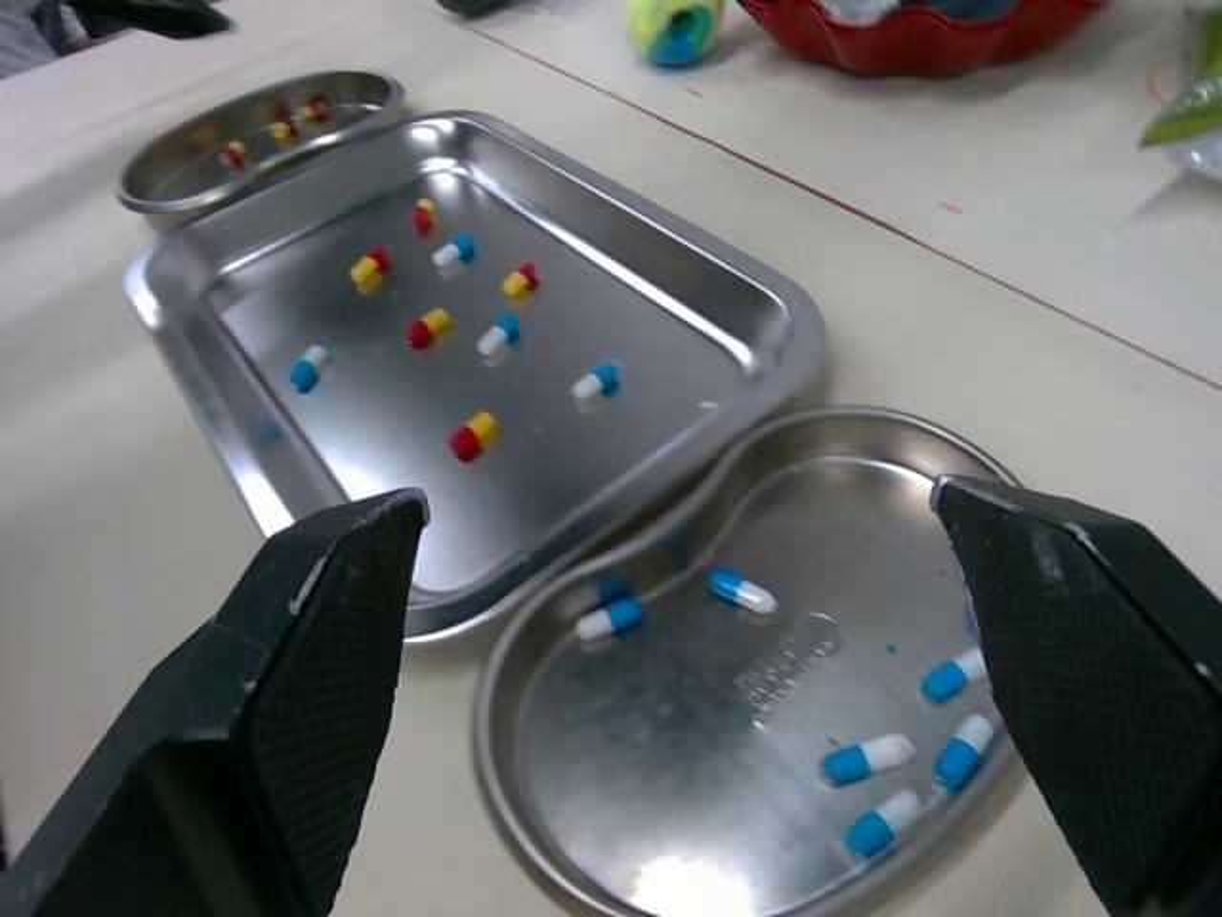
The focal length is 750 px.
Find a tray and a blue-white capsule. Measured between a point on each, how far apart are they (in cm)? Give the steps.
Tray: at (652, 755), depth ~ 20.2 cm
Blue-white capsule: at (961, 759), depth ~ 18.6 cm
Gap across the image ~ 7.7 cm
Depth gap = 20.2 - 18.6 = 1.6 cm
Total distance = sqrt(gap across the image**2 + depth gap**2) = sqrt(7.7**2 + 1.6**2) = 7.9 cm
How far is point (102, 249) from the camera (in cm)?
42.2
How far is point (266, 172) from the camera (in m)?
0.42
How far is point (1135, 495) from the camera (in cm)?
23.3
